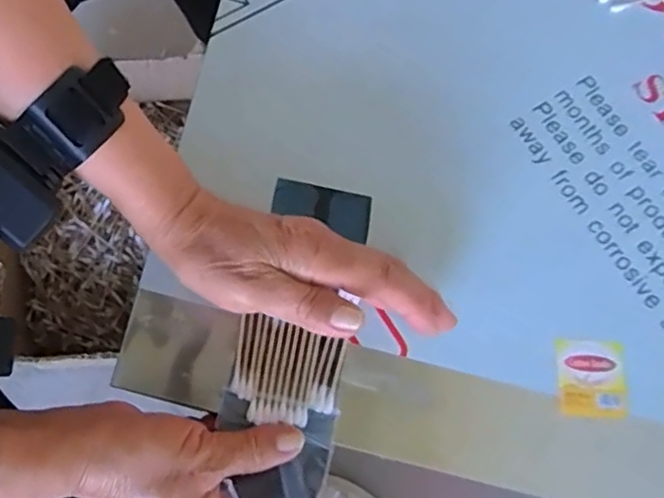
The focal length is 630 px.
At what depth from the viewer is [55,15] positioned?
270 millimetres

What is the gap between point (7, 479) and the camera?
0.26 m

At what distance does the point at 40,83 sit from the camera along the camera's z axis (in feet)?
0.88

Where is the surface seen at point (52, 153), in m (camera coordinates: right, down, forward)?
(-0.135, -0.046, 0.285)

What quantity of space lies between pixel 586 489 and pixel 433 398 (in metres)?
0.09

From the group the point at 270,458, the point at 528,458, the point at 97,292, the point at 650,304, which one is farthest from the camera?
the point at 97,292

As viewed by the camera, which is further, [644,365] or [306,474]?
[644,365]

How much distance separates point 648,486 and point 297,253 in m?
0.24

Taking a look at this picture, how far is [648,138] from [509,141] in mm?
89

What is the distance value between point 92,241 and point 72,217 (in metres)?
0.04

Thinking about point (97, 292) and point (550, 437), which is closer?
point (550, 437)

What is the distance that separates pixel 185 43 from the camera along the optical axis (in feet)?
2.38

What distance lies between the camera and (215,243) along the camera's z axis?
300mm

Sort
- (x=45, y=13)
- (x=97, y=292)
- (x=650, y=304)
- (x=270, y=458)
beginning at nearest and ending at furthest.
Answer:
(x=45, y=13), (x=270, y=458), (x=650, y=304), (x=97, y=292)

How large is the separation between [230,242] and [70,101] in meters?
0.10

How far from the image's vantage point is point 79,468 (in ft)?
0.92

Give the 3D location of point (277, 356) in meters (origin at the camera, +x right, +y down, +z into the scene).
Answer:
(-0.032, 0.060, 0.353)

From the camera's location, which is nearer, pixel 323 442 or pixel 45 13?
pixel 45 13

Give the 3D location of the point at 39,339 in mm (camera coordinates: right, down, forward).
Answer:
(-351, 109, 709)

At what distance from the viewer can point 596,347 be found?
1.316 ft

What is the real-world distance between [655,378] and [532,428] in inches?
3.17

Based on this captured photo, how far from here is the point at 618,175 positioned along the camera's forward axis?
1.411 feet

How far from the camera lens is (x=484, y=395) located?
0.38 meters
